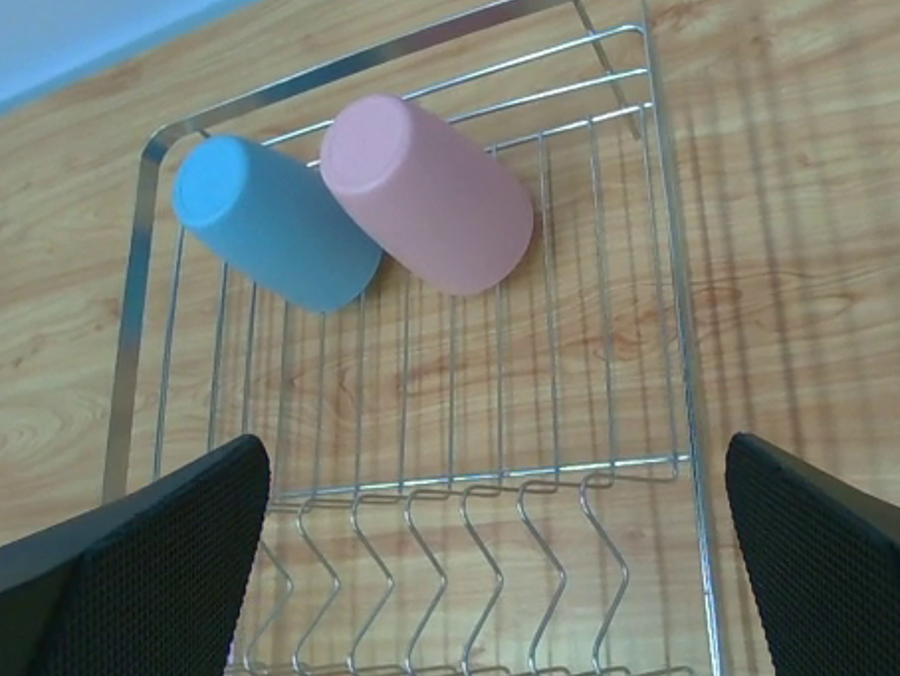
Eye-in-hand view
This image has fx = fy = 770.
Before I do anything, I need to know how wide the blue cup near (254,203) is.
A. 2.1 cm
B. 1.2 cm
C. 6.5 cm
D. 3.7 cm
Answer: C. 6.5 cm
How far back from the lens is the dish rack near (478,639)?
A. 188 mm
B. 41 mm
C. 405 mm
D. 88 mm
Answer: C. 405 mm
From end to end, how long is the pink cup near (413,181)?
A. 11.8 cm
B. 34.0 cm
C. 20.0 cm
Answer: A. 11.8 cm
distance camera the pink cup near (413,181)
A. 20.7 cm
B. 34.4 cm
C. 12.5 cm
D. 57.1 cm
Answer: B. 34.4 cm
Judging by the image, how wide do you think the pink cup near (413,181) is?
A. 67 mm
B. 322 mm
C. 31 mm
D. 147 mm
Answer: A. 67 mm
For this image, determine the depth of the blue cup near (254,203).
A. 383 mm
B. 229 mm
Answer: A. 383 mm
